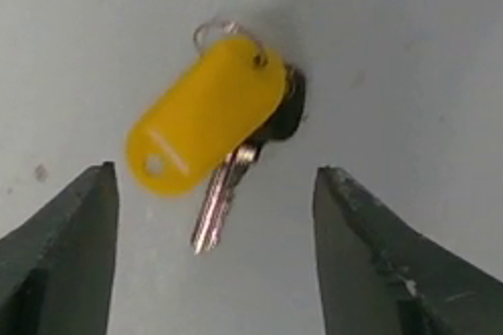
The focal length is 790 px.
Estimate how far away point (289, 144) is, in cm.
19.3
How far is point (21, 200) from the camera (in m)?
0.210
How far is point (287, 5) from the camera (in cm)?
18.9
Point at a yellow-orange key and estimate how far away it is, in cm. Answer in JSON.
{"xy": [227, 93], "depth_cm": 18.1}
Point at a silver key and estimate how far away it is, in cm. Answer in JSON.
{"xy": [241, 160], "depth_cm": 19.2}
